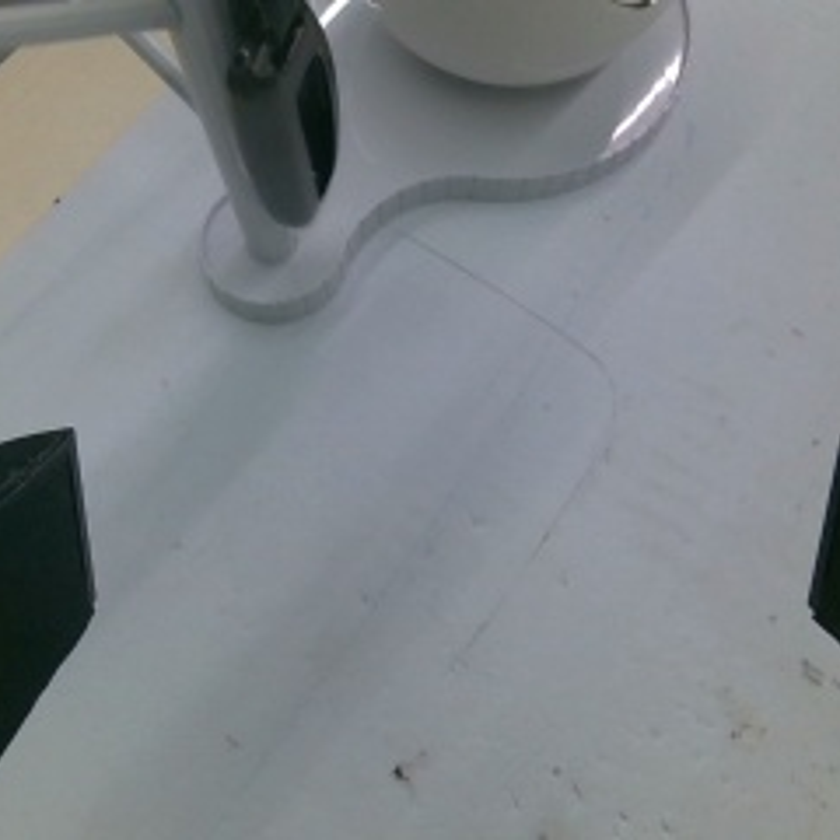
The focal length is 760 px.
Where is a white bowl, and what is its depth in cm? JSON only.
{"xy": [505, 43], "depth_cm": 26.7}
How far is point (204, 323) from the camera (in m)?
0.299
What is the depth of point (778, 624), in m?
0.263
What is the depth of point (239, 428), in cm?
28.6
